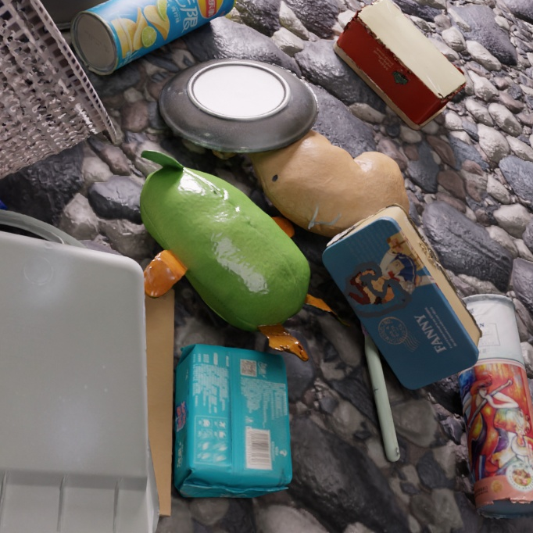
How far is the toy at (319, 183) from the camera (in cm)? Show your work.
Edge pixels: (268, 200), (393, 159)
True size ≈ 14.4 cm
Apparent size = sqrt((393 - 268)^2 + (200 - 159)^2) = 132 px
Focal length ≈ 720 px
Depth = focal length * true size / apparent size = 720 * 14.4 / 132 = 78.5 cm
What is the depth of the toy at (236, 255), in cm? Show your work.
Edge pixels: (144, 150), (306, 360)
True size ≈ 24.9 cm
Apparent size = sqrt((306 - 144)^2 + (360 - 150)^2) = 265 px
Depth = focal length * true size / apparent size = 720 * 24.9 / 265 = 67.7 cm
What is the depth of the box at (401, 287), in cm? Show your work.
Edge pixels: (359, 221), (456, 374)
True size ≈ 18.0 cm
Apparent size = sqrt((456 - 359)^2 + (374 - 221)^2) = 181 px
Depth = focal length * true size / apparent size = 720 * 18.0 / 181 = 71.6 cm
